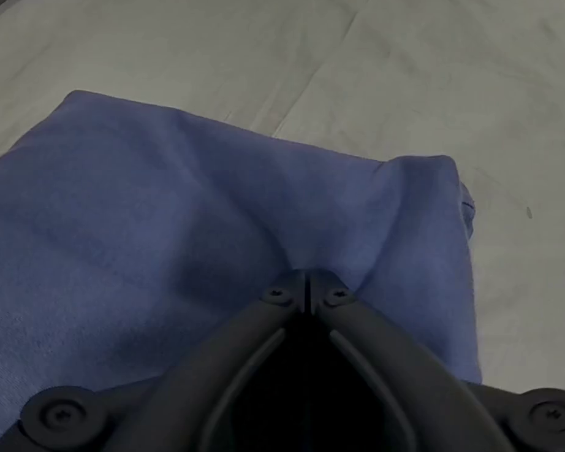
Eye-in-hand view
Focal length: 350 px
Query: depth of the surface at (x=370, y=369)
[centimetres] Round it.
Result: 7
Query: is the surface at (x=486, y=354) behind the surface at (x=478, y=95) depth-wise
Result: No
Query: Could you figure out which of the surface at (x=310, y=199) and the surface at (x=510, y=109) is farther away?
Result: surface at (x=510, y=109)
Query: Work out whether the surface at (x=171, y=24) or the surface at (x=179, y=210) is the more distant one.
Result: surface at (x=171, y=24)
